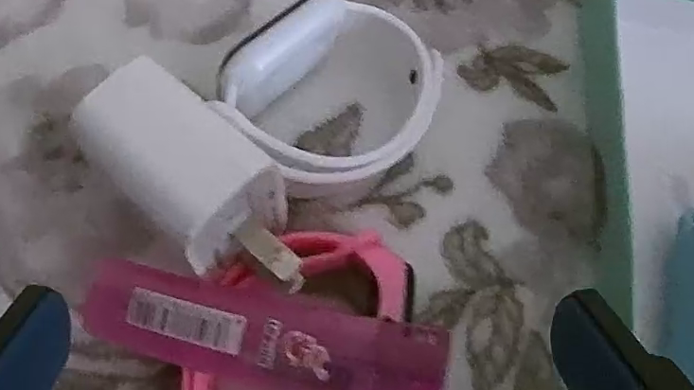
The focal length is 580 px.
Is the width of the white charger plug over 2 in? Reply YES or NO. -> NO
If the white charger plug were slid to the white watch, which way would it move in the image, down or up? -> up
